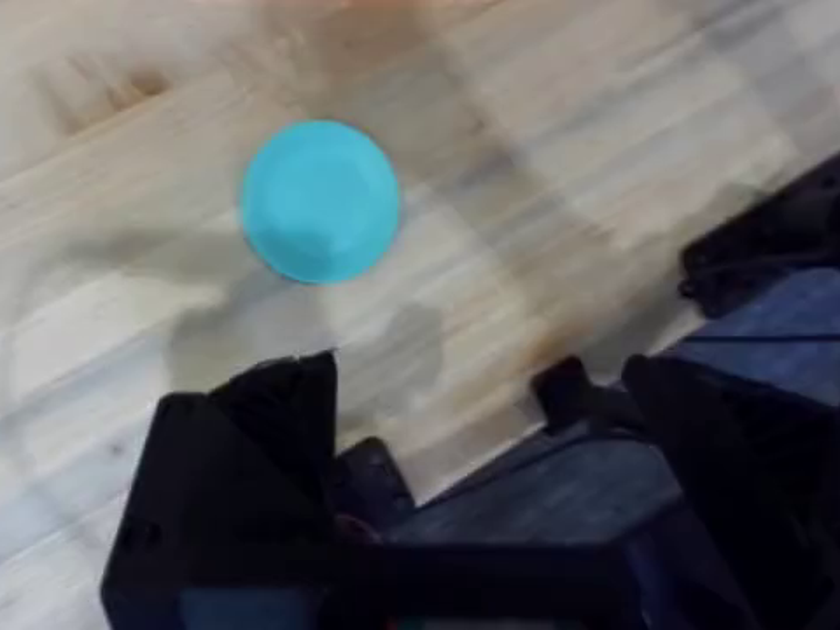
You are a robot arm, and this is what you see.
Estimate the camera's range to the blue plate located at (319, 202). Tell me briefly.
The distance from the camera to the blue plate located at (319, 202) is 0.458m.
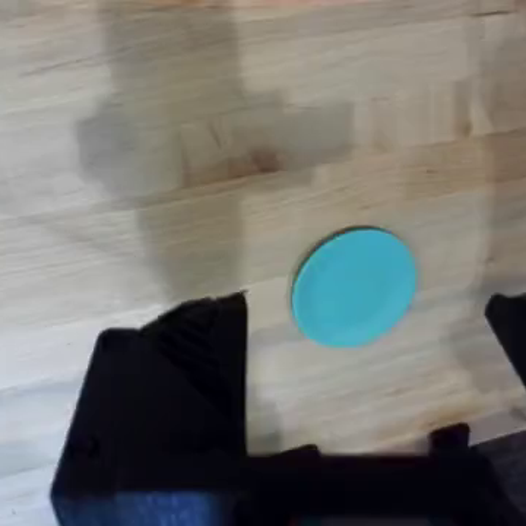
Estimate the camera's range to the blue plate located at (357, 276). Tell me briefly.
The distance from the camera to the blue plate located at (357, 276) is 0.462m.
